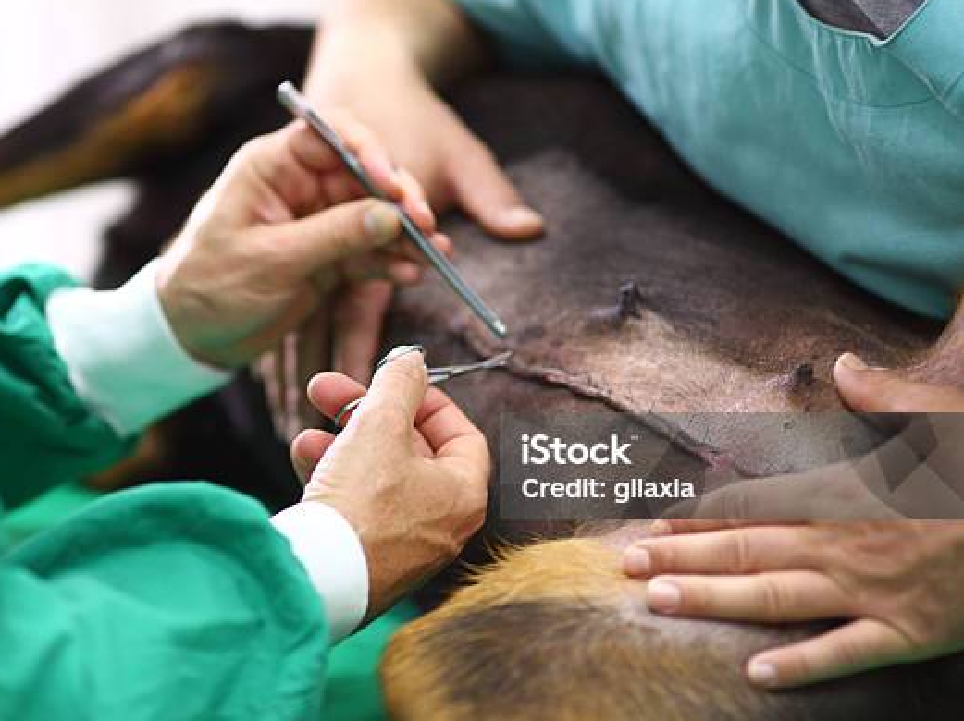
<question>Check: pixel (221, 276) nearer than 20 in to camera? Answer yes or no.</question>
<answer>no</answer>
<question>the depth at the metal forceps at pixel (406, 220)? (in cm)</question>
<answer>approx. 85.6 cm</answer>
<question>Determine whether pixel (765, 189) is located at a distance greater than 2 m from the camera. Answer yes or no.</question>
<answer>no</answer>
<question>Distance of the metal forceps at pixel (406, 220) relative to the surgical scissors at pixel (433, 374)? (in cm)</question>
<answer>approx. 8.3 cm</answer>
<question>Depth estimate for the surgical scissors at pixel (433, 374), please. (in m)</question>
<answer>approx. 0.803 m</answer>
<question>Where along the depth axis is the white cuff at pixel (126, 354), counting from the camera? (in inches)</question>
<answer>approx. 35.2 in</answer>
